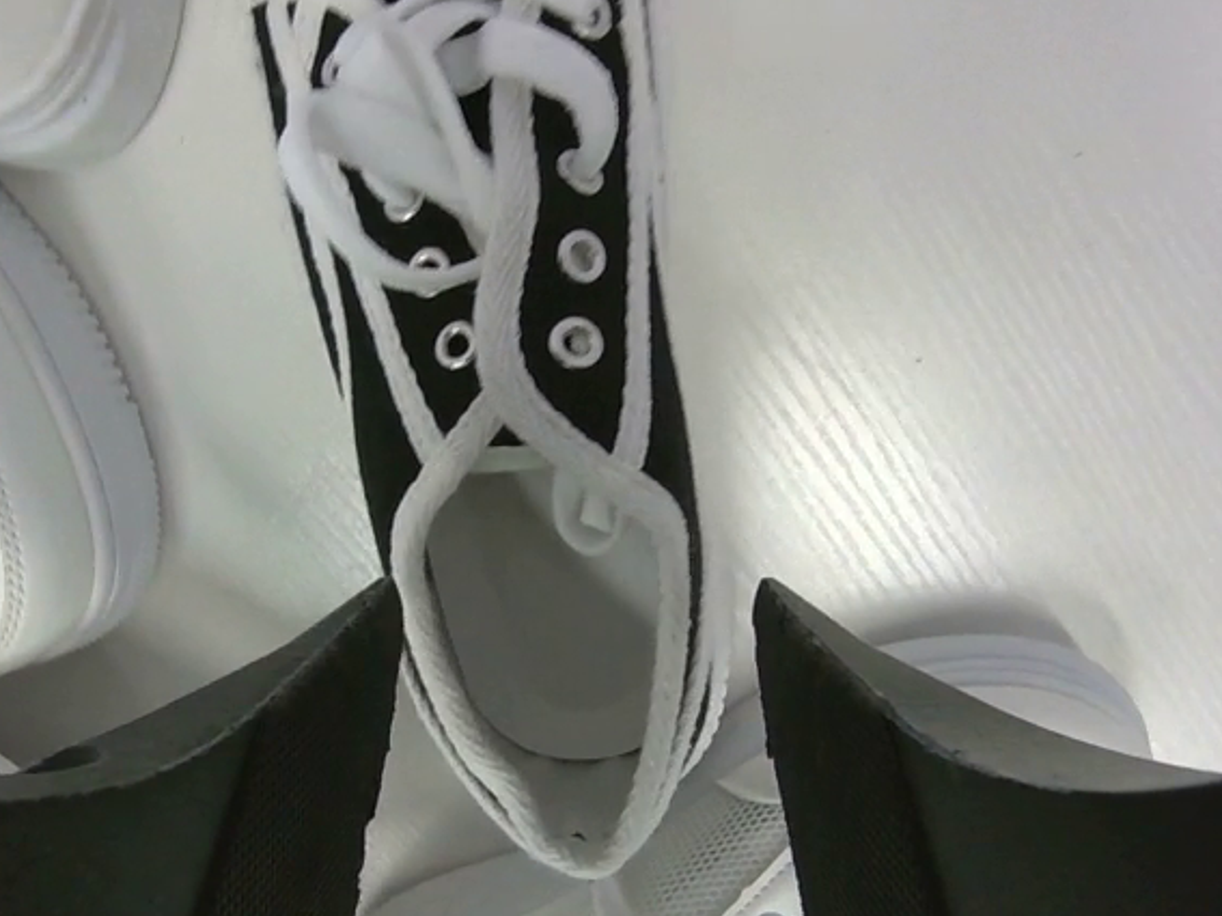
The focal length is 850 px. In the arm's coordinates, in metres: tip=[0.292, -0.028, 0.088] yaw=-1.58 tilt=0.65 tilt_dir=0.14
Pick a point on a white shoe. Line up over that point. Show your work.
White shoe: pixel (24, 468)
Going straight down, the gripper lands at: (585, 562)
Gap right in the image ≈ -0.132 m
Gap up in the image ≈ 0.014 m
Image right, in the arm's axes = (cos(yaw), sin(yaw)) = (cos(-1.58), sin(-1.58)) = (-0.009, -1.000)
Image up, in the arm's axes = (-sin(yaw), cos(yaw)) = (1.000, -0.009)
Move = gap right * image right + gap up * image up = -0.132 * (-0.009, -1.000) + 0.014 * (1.000, -0.009) = (0.015, 0.132) m
Goal = tip + move = (0.292, -0.028) + (0.015, 0.132) = (0.307, 0.104) m
Distance to move = sqrt(0.015^2 + 0.132^2) = 0.133 m
Already lined up (within 0.02 m)? 0.133 >= 0.02, so no
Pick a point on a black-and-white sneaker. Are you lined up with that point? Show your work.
Black-and-white sneaker: pixel (466, 104)
Going straight down, the gripper lands at: (585, 562)
Gap right in the image ≈ -0.018 m
Gap up in the image ≈ 0.084 m
Image right, in the arm's axes = (cos(yaw), sin(yaw)) = (cos(-1.58), sin(-1.58)) = (-0.009, -1.000)
Image up, in the arm's axes = (-sin(yaw), cos(yaw)) = (1.000, -0.009)
Move = gap right * image right + gap up * image up = -0.018 * (-0.009, -1.000) + 0.084 * (1.000, -0.009) = (0.084, 0.017) m
Goal = tip + move = (0.292, -0.028) + (0.084, 0.017) = (0.376, -0.011) m
Distance to move = sqrt(0.084^2 + 0.017^2) = 0.086 m
Lined up (within 0.02 m)? 0.086 >= 0.02, so no
